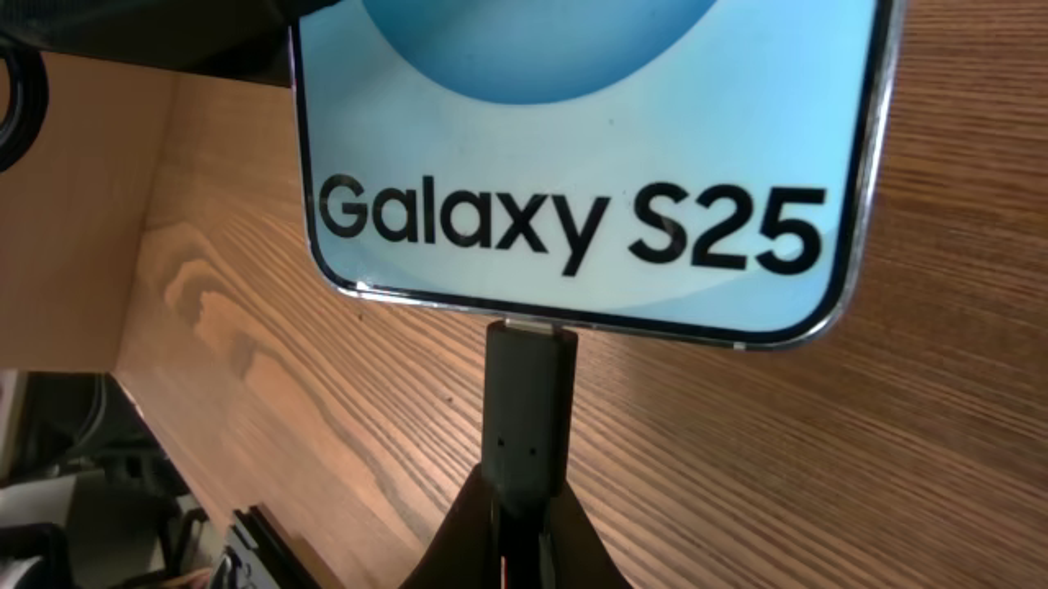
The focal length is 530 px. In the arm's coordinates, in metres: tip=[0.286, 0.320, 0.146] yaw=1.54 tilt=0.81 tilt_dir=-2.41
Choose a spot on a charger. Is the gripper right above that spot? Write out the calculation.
Charger: pixel (528, 427)
Spot straight below the gripper: (739, 414)
Gap right in the picture ≈ 0.015 m, ignoring height (the point only appears left of the landing spot because of the viewpoint)
Gap up in the picture ≈ 0.013 m, ignoring height (the point only appears below the landing spot because of the viewpoint)
Picture right, in the arm's axes = (cos(yaw), sin(yaw)) = (cos(1.54), sin(1.54)) = (0.031, 1.000)
Picture up, in the arm's axes = (-sin(yaw), cos(yaw)) = (-1.000, 0.031)
Move = gap right * picture right + gap up * picture up = 0.015 * (0.031, 1.000) + 0.013 * (-1.000, 0.031) = (-0.013, 0.015) m
Goal = tip + move = (0.286, 0.320) + (-0.013, 0.015) = (0.273, 0.335) m
Distance to move = sqrt((-0.013)^2 + 0.015^2) = 0.01985 m
Lined up (within 0.02 m)? 0.01985 < 0.02, so yes
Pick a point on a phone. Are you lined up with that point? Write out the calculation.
Phone: pixel (590, 148)
Spot straight below the gripper: (739, 414)
Gap right in the picture ≈ 0.032 m, ignoring height (the point only appears left of the landing spot because of the viewpoint)
Gap up in the picture ≈ 0.046 m
Picture right, in the arm's axes = (cos(yaw), sin(yaw)) = (cos(1.54), sin(1.54)) = (0.031, 1.000)
Picture up, in the arm's axes = (-sin(yaw), cos(yaw)) = (-1.000, 0.031)
Move = gap right * picture right + gap up * picture up = 0.032 * (0.031, 1.000) + 0.046 * (-1.000, 0.031) = (-0.045, 0.033) m
Goal = tip + move = (0.286, 0.320) + (-0.045, 0.033) = (0.241, 0.353) m
Distance to move = sqrt((-0.045)^2 + 0.033^2) = 0.056 m
Lined up (within 0.02 m)? 0.056 >= 0.02, so no
